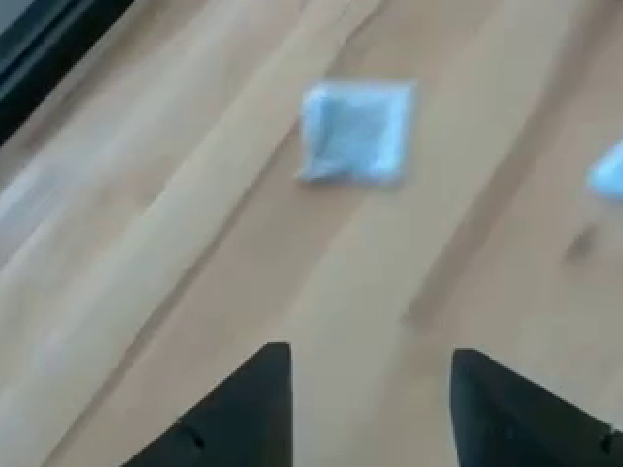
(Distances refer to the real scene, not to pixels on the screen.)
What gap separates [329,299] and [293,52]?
0.139 meters

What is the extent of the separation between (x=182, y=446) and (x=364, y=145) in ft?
0.801

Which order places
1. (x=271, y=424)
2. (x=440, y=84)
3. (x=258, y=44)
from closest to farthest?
(x=271, y=424) → (x=440, y=84) → (x=258, y=44)

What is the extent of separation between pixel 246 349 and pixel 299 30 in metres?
0.173

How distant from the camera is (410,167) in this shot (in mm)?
295

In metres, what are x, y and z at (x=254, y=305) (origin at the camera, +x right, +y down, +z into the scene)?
(-0.025, 0.031, 0.277)

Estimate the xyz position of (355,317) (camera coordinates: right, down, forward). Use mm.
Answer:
(18, 35, 267)

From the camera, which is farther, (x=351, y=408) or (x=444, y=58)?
(x=444, y=58)

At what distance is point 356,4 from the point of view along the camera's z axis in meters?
0.344

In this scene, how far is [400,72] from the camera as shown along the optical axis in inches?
12.59

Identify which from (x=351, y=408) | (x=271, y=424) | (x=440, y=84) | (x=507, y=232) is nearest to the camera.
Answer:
(x=271, y=424)

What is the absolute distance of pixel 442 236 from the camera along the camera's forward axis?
0.909ft

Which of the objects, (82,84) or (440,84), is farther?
(82,84)

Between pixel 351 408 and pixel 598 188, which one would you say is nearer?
pixel 351 408

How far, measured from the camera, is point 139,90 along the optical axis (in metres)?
0.343

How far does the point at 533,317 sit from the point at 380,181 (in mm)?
90

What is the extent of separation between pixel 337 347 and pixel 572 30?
194 millimetres

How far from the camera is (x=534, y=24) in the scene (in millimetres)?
319

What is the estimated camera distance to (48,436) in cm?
26.6

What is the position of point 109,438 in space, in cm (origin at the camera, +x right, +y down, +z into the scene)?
(-8.3, 8.5, 26.1)

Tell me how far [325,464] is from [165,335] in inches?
3.51

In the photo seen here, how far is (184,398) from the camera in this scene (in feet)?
0.865

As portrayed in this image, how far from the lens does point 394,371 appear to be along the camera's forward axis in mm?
254
